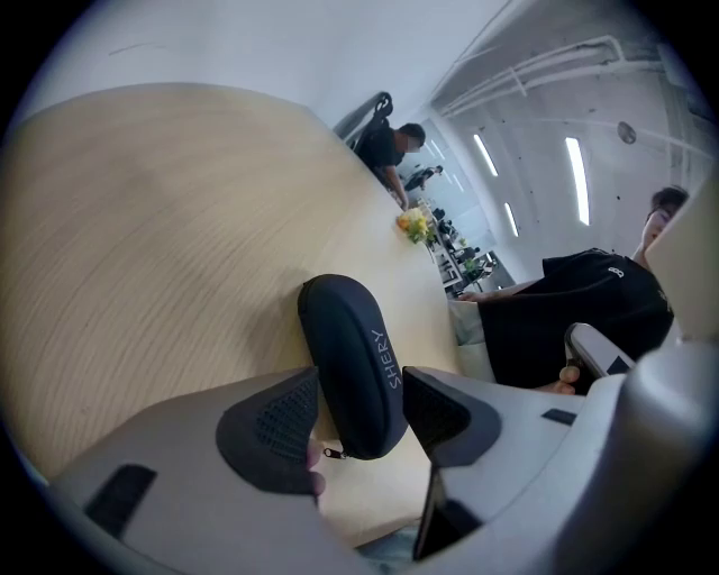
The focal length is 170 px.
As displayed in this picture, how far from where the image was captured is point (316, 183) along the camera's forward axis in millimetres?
280

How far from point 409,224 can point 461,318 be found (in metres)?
0.41

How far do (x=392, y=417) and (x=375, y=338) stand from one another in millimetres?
58

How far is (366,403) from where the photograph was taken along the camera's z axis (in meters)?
0.11

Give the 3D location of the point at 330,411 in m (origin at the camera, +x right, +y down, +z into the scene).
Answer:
(-0.026, 0.112, 0.128)

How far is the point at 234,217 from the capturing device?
0.14 meters

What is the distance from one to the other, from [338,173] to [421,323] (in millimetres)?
417

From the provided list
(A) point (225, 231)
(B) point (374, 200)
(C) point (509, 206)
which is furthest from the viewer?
(C) point (509, 206)

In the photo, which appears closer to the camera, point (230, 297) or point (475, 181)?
point (230, 297)

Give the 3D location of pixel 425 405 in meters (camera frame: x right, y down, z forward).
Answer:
(0.030, 0.056, 0.065)

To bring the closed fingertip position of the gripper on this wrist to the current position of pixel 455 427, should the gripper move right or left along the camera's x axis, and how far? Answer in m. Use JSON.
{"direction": "right", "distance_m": 0.027}

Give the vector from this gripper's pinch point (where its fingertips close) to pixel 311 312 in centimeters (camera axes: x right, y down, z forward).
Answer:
(-4.4, -3.2, 1.1)

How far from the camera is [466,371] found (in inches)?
18.08

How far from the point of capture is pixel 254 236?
0.481 feet

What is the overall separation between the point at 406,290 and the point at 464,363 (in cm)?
35.7

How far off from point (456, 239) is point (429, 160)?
291.3cm

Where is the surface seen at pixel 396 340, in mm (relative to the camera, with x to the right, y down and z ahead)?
(55, 88, 255)

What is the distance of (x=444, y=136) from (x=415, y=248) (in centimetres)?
495.3

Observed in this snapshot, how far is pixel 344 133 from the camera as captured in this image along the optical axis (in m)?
1.18

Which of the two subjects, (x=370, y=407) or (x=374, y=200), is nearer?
(x=370, y=407)

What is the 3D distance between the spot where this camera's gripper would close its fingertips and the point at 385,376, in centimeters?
1.9

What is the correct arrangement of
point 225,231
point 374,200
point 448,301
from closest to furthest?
point 225,231
point 374,200
point 448,301

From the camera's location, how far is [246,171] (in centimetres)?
16.6

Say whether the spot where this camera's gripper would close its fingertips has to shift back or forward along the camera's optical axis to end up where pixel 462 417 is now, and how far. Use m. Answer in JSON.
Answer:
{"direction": "back", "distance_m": 0.066}

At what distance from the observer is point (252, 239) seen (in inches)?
5.64

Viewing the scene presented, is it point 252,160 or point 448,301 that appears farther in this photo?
point 448,301

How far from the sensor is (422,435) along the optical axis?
6.8 cm
